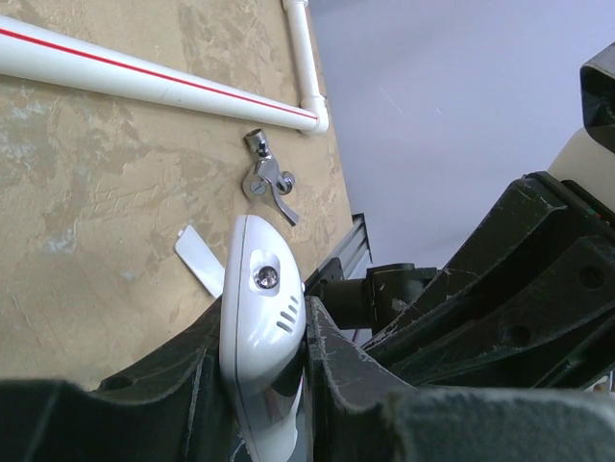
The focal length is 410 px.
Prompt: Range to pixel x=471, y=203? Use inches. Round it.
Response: I'd estimate 29 inches.

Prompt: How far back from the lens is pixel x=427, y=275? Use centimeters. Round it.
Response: Pixel x=427, y=275 sits about 46 centimeters away.

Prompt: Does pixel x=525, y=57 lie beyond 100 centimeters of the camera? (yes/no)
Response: no

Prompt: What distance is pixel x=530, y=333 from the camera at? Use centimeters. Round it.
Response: 15 centimeters from the camera.

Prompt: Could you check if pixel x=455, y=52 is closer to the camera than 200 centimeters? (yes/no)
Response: yes

